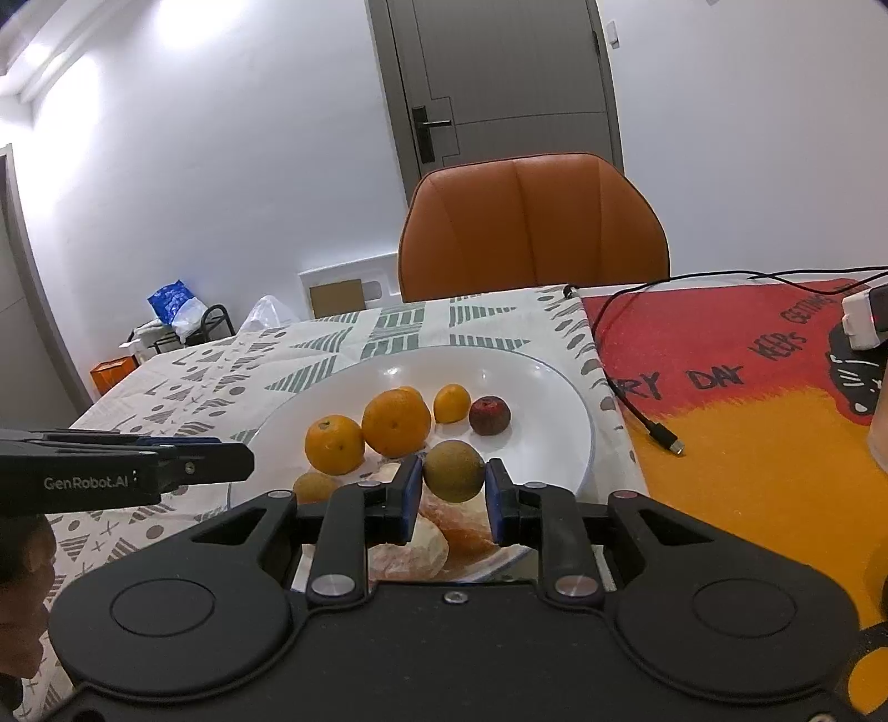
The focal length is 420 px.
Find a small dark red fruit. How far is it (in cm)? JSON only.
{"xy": [488, 415], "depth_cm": 25.5}
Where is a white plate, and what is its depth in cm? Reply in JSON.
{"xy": [547, 442], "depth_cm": 22.4}
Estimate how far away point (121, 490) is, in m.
0.099
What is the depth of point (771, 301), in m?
0.376
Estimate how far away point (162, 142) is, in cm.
141.0
